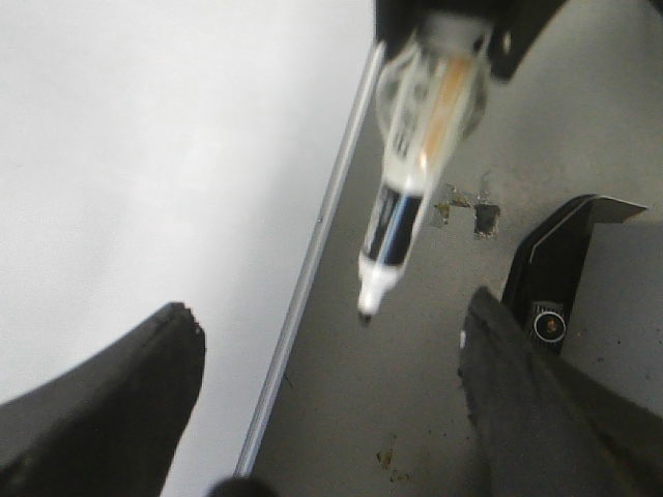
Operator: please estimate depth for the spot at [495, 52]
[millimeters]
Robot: 104
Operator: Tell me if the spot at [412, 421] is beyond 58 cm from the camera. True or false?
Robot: True.
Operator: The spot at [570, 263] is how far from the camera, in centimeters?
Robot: 87.8
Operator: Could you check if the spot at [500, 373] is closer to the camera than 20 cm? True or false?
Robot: True.
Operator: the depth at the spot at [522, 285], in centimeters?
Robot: 93.5
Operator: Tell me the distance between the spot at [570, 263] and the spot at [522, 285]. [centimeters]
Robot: 9.4
